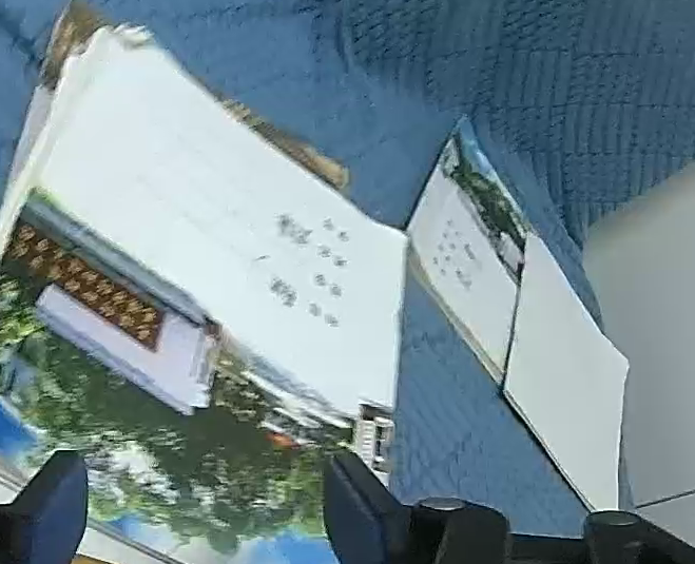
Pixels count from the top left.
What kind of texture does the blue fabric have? The blue fabric has a quilted texture with stitched, ridged lines.
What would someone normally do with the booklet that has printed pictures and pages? It is normally used for reading or looking at its pictures.
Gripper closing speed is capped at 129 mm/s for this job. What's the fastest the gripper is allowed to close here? The gripper may close at up to 129 mm/s.
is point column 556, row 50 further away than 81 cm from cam no
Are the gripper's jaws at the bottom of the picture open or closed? Open, with a gap between them
